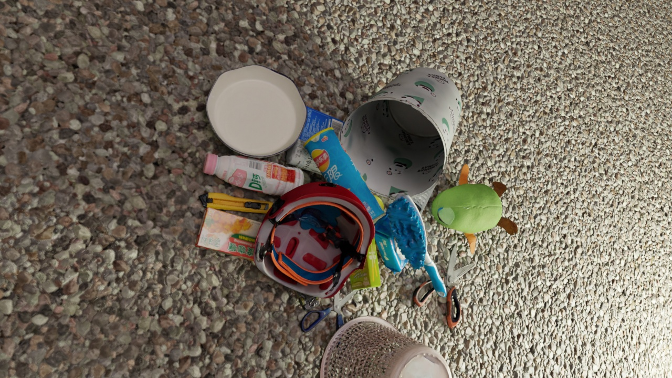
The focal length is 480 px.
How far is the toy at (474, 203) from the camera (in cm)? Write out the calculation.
Edges: (458, 179), (517, 232)
Real size across the view ≈ 19.8 cm
Size in pixels = √((517 - 458)² + (232 - 179)²) = 79 px
Depth = focal length × real size / size in pixels = 480 × 19.8 / 79 = 120.3 cm
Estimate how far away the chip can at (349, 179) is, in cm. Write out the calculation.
Edges: (315, 133), (374, 223)
Real size across the view ≈ 21.8 cm
Size in pixels = √((374 - 315)² + (223 - 133)²) = 108 px
Depth = focal length × real size / size in pixels = 480 × 21.8 / 108 = 96.9 cm
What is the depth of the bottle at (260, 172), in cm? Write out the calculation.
Edges: (205, 159), (304, 183)
Real size across the view ≈ 20.5 cm
Size in pixels = √((304 - 205)² + (183 - 159)²) = 102 px
Depth = focal length × real size / size in pixels = 480 × 20.5 / 102 = 96.5 cm
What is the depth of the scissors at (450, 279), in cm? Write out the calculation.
Edges: (457, 249), (412, 300)
Real size across the view ≈ 16.4 cm
Size in pixels = √((457 - 412)² + (300 - 249)²) = 68 px
Depth = focal length × real size / size in pixels = 480 × 16.4 / 68 = 115.8 cm
